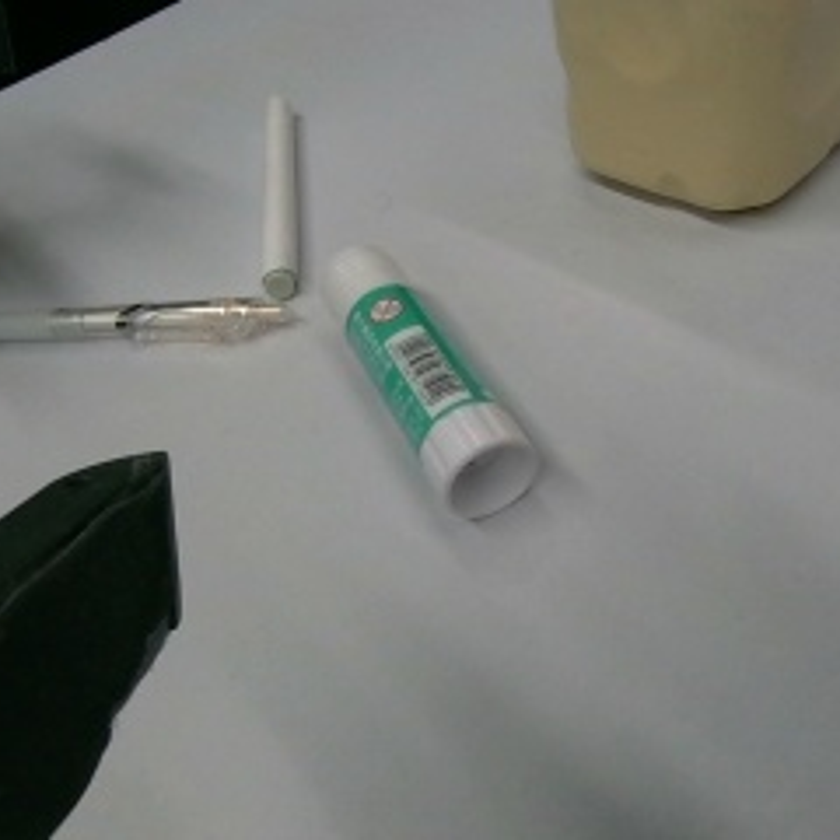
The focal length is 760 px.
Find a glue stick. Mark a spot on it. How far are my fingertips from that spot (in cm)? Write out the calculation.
Where the fingertips would meet: pixel (520, 464), depth ≈ 11.2 cm
Glue stick: pixel (470, 446), depth ≈ 17.5 cm
Forward = object depth − fingertip depth = 17.5 − 11.2 = 6.3 cm
Right of the fingertips ≈ -0.7 cm
Down from the fingertips ≈ 0.0 cm
Total distance = √(forward² + right² + down²) = √(6.3² + (-0.7)² + 0.0²) = 6.3 cm
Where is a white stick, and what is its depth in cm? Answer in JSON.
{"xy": [278, 253], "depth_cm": 27.1}
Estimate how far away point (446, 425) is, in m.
0.179
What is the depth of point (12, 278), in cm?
32.6
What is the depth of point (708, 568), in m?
0.165
